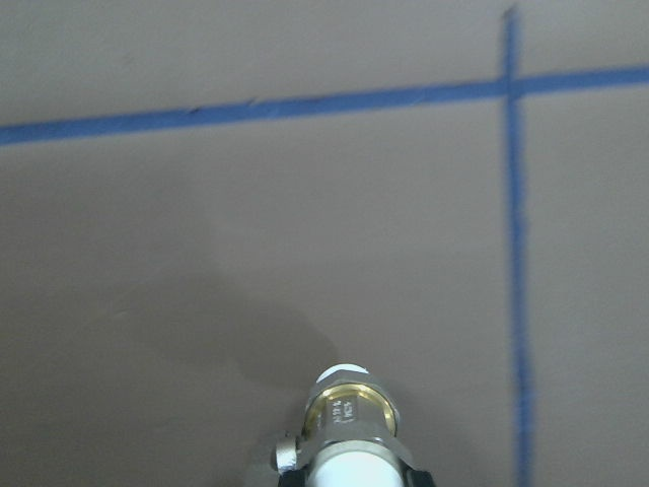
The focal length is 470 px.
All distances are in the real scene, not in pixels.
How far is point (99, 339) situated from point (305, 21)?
20.0cm

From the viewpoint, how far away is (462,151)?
25.2 cm

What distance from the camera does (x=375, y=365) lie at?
0.840ft

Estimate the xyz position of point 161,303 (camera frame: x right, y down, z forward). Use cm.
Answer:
(-8.7, 3.1, 25.1)

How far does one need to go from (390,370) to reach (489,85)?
6.35 inches

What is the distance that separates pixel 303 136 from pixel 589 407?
21.7 centimetres

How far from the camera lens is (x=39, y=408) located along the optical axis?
25.2 centimetres

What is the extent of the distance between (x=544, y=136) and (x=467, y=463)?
7.21 inches

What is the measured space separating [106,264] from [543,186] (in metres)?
0.237

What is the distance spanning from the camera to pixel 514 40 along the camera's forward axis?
0.819ft

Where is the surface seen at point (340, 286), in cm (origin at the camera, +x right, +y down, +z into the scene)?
(0.8, 2.2, 25.3)

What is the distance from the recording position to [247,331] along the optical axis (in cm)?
25.3

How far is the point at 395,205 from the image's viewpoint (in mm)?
252

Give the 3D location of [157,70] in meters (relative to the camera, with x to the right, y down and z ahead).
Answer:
(-0.087, -0.091, 0.244)

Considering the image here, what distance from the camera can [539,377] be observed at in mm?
260

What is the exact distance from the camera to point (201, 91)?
24.6 cm

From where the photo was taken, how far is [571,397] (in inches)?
10.28

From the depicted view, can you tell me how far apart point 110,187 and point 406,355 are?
0.181 meters
